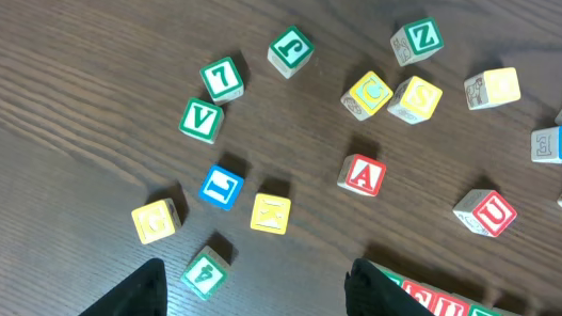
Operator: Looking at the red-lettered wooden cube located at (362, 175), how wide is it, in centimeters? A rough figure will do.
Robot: 3 centimeters
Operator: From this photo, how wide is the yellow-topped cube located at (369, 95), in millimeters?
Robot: 38 millimeters
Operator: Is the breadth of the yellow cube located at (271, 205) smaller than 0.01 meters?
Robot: no
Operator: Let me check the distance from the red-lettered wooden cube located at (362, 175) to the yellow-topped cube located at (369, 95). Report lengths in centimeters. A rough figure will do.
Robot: 7 centimeters
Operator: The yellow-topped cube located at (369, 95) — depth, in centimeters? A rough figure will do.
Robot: 30 centimeters
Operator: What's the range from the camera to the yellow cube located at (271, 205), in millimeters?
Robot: 295 millimeters
